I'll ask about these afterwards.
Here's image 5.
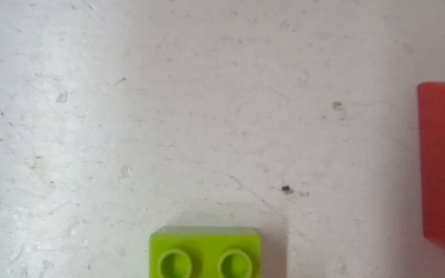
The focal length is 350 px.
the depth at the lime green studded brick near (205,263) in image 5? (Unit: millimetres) 91 mm
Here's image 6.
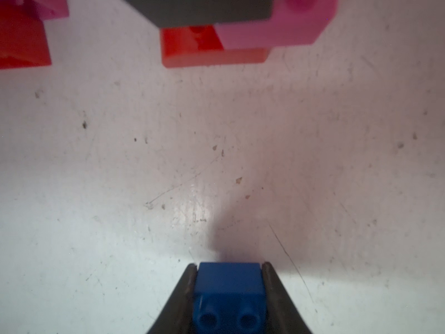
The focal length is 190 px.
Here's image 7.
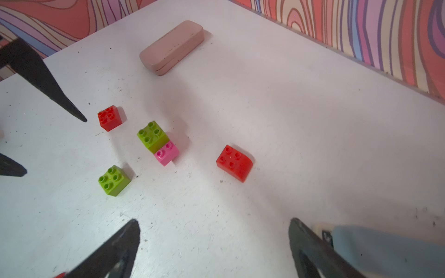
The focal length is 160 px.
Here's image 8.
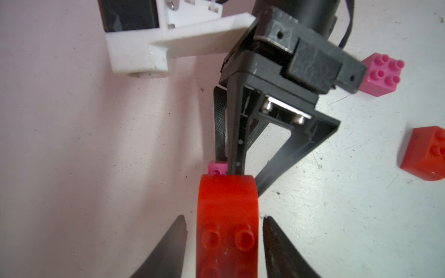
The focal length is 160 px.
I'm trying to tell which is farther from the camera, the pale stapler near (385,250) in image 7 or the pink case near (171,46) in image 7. the pink case
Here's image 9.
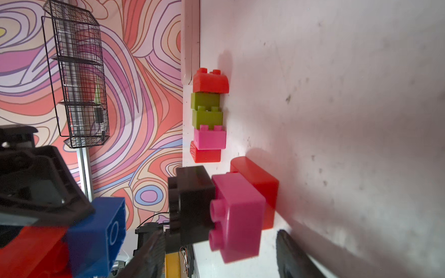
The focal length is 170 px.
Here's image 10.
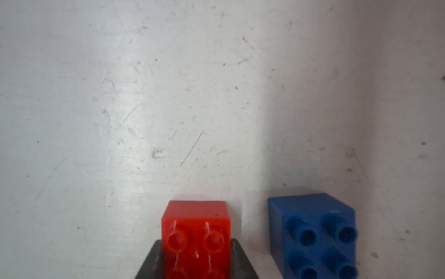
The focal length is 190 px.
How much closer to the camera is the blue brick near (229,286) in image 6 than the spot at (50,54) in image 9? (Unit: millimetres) 477 mm
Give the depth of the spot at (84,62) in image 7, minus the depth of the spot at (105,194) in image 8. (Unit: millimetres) 258 mm
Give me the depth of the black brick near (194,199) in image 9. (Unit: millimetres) 96 mm
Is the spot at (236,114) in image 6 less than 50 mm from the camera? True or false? false
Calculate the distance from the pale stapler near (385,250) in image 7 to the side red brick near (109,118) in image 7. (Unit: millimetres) 403 mm
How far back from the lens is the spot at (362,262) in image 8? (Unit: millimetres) 167 mm
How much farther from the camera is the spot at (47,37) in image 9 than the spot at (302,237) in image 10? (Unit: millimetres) 457 mm
